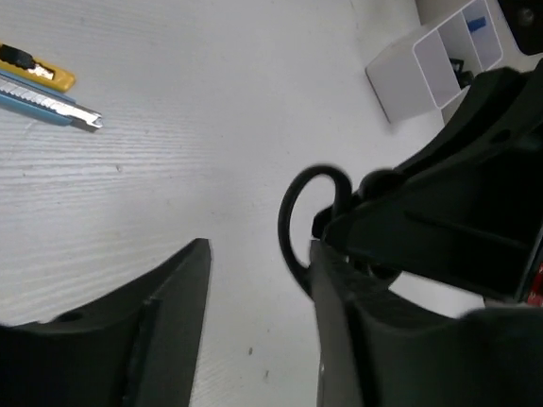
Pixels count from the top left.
**Relative to the yellow utility knife @ (x=21, y=74), how far back does the surface at (x=132, y=194) sit?
(a) 0.8 in
(b) 1.5 in**
b

**What depth would a depth sensor at the camera report for the surface at (x=107, y=230)?
(a) 1.2 in
(b) 4.7 in
(c) 2.4 in
(d) 9.2 in**
d

**From the yellow utility knife @ (x=21, y=74), how far is the surface at (x=165, y=355)?
(a) 8.0 in
(b) 12.5 in**
a

**The surface at (x=40, y=271) vs the surface at (x=482, y=136), which is nearer the lens?
(a) the surface at (x=40, y=271)
(b) the surface at (x=482, y=136)**
b

